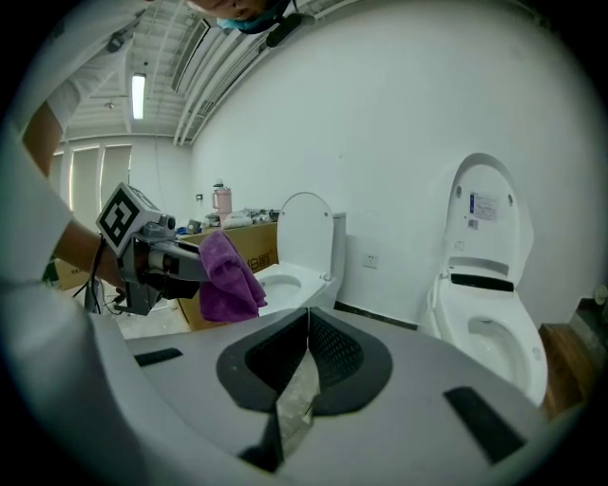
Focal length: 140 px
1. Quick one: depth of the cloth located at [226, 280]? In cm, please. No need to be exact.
14
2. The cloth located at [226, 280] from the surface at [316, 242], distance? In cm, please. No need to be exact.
55
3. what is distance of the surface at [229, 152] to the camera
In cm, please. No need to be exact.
158
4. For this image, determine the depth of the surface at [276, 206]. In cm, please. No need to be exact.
118
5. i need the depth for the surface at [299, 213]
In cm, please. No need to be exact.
72
